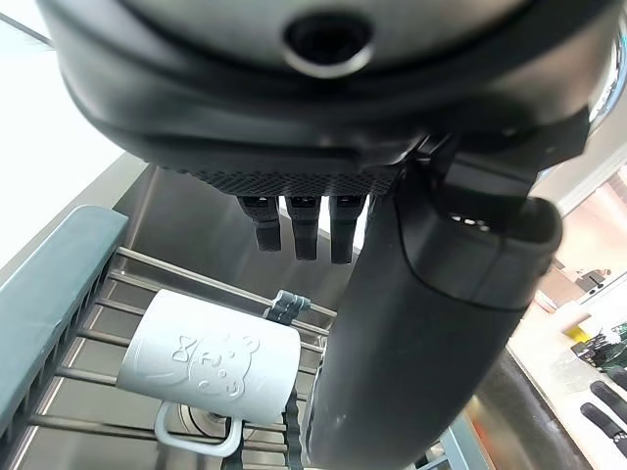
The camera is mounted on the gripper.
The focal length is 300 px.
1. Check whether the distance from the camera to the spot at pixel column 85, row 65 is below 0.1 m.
yes
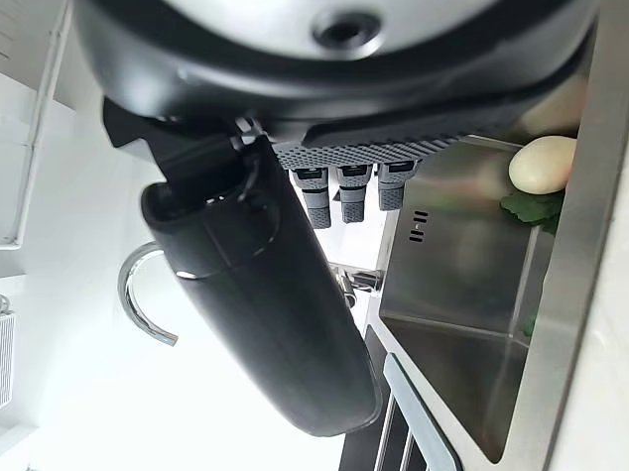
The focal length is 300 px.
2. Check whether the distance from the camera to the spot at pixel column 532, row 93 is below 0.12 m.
yes
